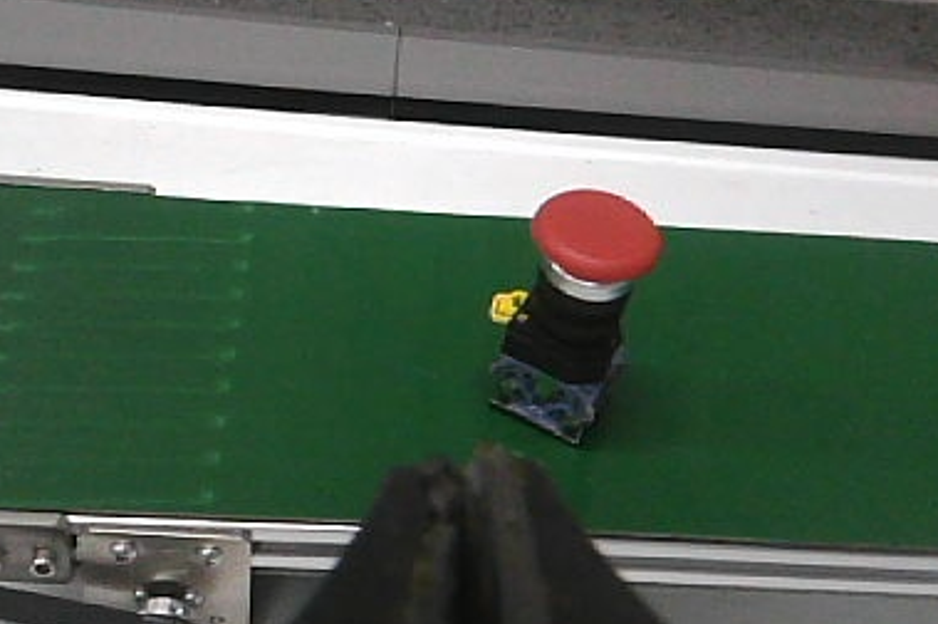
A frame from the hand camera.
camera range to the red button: 34.4cm
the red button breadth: 3.7cm
